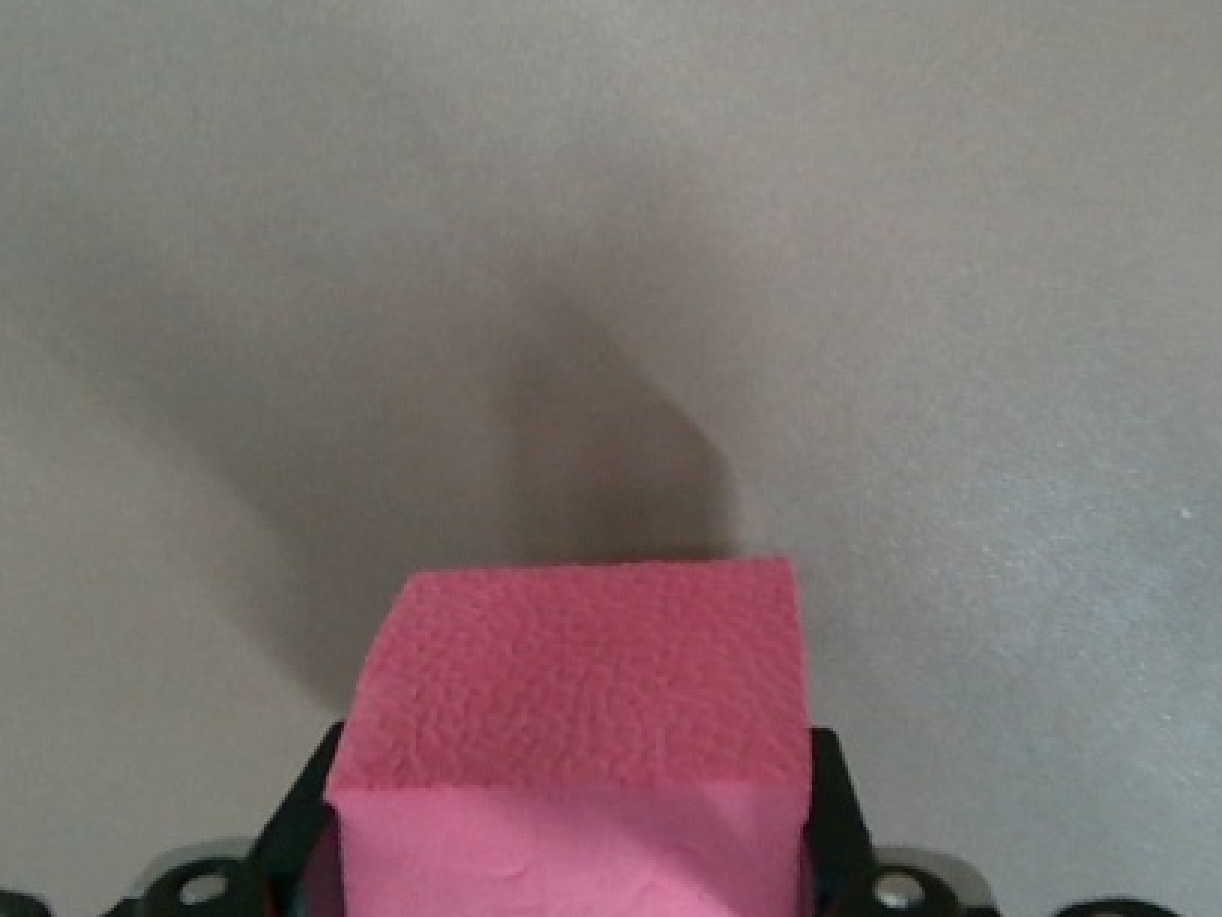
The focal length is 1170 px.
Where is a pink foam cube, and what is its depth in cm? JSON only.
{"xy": [573, 771], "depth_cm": 12.7}
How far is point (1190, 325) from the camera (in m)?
0.19
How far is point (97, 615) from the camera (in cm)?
21.0
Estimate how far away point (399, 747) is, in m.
0.13
